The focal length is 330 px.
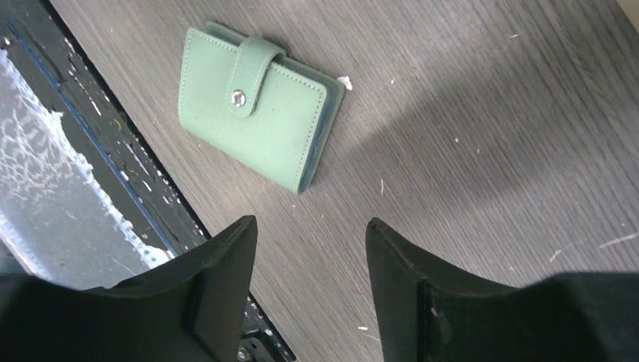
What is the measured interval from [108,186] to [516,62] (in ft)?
1.246

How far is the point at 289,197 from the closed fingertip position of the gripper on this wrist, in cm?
9.0

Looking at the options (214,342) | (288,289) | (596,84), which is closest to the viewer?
(214,342)

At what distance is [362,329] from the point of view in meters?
0.254

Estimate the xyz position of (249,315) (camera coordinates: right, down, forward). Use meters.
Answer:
(-0.067, 0.131, 0.325)

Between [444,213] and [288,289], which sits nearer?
[444,213]

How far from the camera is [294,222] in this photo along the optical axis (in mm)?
244

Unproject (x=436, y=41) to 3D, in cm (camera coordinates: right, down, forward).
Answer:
(5.7, -6.8, 15.3)

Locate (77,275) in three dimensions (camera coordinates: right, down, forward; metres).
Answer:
(-0.375, 0.143, 0.507)

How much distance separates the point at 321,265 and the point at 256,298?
0.095 meters

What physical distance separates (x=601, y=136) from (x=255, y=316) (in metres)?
0.296

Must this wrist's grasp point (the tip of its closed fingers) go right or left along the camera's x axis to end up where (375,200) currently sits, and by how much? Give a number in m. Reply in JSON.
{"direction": "right", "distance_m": 0.040}

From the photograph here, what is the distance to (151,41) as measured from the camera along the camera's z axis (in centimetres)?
24.1

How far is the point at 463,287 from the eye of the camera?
0.228 feet

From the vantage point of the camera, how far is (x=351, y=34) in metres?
0.171

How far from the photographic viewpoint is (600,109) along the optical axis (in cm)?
13.4

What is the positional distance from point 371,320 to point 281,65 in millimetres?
191

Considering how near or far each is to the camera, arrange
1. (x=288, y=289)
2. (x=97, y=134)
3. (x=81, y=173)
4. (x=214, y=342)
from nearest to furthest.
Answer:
(x=214, y=342) < (x=288, y=289) < (x=97, y=134) < (x=81, y=173)

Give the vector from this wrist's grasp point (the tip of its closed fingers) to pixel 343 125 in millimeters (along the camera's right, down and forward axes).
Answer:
(19, -53, 44)

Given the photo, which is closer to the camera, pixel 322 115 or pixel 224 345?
pixel 224 345

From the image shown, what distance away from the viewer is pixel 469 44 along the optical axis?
0.147 meters

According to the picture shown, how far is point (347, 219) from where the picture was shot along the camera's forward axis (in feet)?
0.721

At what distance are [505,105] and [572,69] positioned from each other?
0.027 m

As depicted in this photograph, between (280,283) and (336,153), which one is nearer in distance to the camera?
(336,153)

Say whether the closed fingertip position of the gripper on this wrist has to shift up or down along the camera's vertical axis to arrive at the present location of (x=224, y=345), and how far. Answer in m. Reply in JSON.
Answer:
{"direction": "down", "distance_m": 0.031}

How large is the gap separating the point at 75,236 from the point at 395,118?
0.479 metres

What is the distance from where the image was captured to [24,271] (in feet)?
2.106
